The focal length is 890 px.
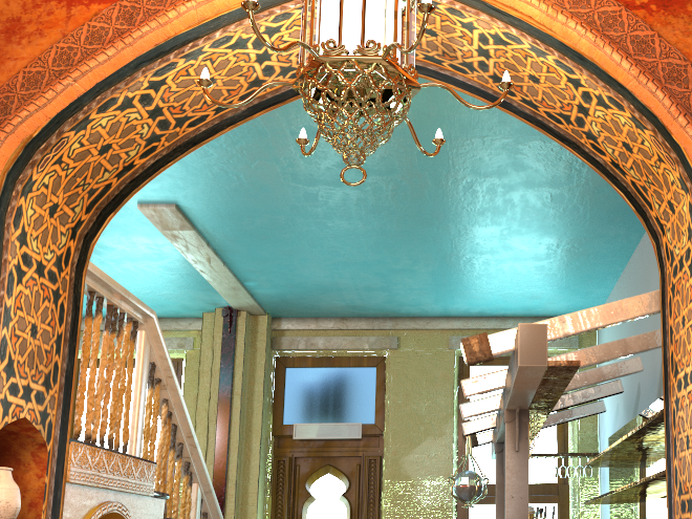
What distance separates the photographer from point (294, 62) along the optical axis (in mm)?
5760

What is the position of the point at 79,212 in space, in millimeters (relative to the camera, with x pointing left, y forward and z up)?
(1535, 5693, 251)

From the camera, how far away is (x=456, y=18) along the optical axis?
5265 mm

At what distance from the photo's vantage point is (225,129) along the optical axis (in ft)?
20.0

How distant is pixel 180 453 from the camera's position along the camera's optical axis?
7956 mm

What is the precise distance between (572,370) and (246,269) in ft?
19.5

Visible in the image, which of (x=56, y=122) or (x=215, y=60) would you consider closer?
(x=56, y=122)

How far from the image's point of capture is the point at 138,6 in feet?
16.7

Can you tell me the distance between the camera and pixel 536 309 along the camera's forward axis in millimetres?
11782

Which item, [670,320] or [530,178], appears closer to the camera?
[670,320]

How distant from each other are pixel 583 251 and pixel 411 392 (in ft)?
11.9

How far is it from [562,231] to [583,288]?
2.11m

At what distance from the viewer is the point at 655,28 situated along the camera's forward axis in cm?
473

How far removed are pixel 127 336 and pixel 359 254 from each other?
352cm

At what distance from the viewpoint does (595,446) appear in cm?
1151

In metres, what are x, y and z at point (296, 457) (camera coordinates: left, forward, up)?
(0.64, 12.27, -2.70)

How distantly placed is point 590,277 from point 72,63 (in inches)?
271

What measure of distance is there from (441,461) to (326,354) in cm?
220

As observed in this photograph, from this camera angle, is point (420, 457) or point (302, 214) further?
point (420, 457)

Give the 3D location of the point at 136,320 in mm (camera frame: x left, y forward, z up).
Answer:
(1511, 6995, -470)

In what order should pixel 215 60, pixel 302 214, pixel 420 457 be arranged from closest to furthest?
pixel 215 60 → pixel 302 214 → pixel 420 457

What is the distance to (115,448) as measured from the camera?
660 centimetres

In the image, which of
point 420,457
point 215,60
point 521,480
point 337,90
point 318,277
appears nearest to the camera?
point 337,90
